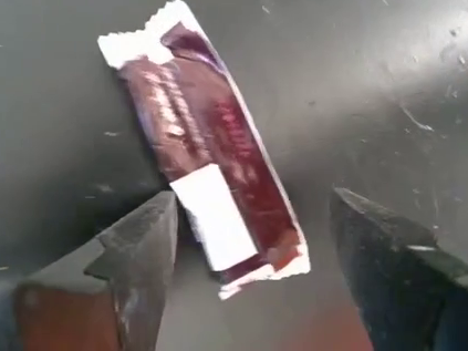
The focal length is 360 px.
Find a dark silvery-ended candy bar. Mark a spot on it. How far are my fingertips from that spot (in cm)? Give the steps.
Where the fingertips would meet: pixel (252, 211), depth ≈ 10.9 cm
Dark silvery-ended candy bar: pixel (216, 167), depth ≈ 11.0 cm
Ahead = object depth - fingertip depth = 11.0 - 10.9 = 0.1 cm
Right of the fingertips ≈ -1.1 cm
Down from the fingertips ≈ -1.3 cm
Distance = sqrt(ahead^2 + right^2 + down^2) = sqrt(0.1^2 + (-1.1)^2 + (-1.3)^2) = 1.7 cm
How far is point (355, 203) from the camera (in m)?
0.093
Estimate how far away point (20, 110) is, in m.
0.101
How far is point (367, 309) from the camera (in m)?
0.085
